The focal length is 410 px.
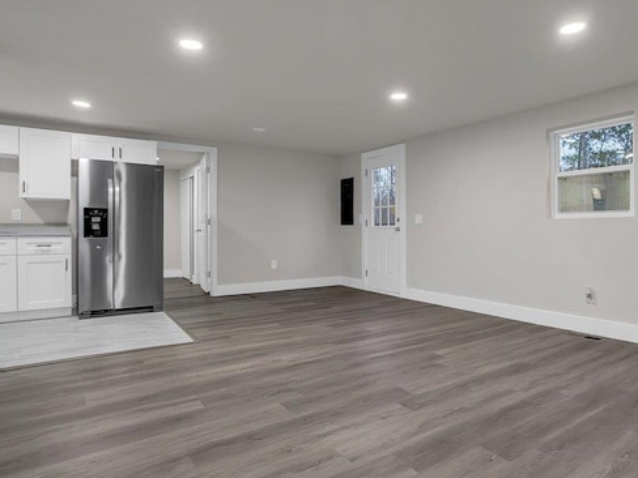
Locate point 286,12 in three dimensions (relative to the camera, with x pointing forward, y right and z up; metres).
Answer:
(2.47, -0.18, 1.36)

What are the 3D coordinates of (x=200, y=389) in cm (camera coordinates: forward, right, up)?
(264, -74, -95)

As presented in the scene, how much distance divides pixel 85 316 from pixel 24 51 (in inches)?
112

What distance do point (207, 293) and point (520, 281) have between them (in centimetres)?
454

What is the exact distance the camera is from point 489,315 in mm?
4670

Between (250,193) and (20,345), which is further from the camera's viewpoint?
(250,193)

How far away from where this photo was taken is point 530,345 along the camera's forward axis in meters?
3.42

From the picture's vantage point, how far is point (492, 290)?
4.71 meters

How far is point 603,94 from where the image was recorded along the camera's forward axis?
12.0ft

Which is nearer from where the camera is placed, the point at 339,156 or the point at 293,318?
the point at 293,318

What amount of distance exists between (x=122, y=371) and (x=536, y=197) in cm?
415

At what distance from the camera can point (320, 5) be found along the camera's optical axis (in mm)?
2388

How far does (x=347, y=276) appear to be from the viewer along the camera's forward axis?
24.0 ft

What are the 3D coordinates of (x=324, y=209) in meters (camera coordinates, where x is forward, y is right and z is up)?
(7.28, 0.12, 0.52)

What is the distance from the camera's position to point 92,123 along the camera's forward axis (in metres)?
5.28

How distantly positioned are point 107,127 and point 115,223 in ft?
4.53

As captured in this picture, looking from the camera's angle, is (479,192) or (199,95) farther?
(479,192)

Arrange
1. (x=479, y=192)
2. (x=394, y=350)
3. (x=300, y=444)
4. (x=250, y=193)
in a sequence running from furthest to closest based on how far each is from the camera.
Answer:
(x=250, y=193) → (x=479, y=192) → (x=394, y=350) → (x=300, y=444)

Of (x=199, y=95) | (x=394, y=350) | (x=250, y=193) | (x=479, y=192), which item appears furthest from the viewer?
(x=250, y=193)

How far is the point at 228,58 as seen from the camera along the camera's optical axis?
3163 millimetres

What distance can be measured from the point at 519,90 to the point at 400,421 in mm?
3169

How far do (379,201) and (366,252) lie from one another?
0.88 meters

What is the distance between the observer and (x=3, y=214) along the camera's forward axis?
5148 mm
